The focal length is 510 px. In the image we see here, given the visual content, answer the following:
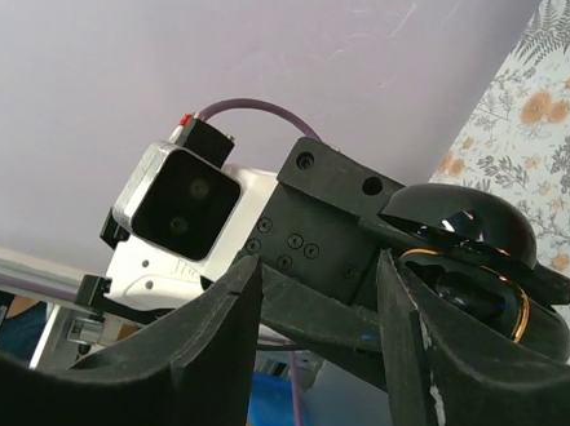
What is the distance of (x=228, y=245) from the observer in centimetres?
23.1

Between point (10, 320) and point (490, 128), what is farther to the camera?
point (10, 320)

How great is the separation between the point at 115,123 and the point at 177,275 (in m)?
0.378

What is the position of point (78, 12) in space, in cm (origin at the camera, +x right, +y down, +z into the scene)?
(-25.7, -25.0, 64.5)

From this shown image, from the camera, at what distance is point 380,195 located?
18.6 cm

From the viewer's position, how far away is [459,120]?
2.572 ft

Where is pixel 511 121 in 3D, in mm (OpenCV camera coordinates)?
(295, -119, 637)

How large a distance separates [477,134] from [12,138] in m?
0.635

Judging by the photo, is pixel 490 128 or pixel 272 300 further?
pixel 490 128

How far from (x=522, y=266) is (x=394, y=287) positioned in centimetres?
3.1

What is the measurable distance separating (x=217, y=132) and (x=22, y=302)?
0.783 metres

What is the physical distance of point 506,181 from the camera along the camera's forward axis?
60.7 cm

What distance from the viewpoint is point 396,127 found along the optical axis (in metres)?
0.775

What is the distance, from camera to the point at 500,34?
0.731 metres

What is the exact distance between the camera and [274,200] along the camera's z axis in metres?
0.217

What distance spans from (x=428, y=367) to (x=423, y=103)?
0.735 meters

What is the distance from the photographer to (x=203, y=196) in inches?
8.86

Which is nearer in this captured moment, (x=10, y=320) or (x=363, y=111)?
(x=363, y=111)

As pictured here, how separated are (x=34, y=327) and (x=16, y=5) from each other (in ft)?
1.767

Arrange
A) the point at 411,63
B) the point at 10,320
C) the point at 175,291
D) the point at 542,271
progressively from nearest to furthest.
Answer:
the point at 542,271 < the point at 175,291 < the point at 411,63 < the point at 10,320

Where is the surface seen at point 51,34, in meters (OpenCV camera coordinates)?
(-0.292, -0.225, 0.652)

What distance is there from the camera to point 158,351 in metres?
0.081

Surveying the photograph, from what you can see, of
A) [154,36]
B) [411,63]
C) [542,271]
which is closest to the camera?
[542,271]
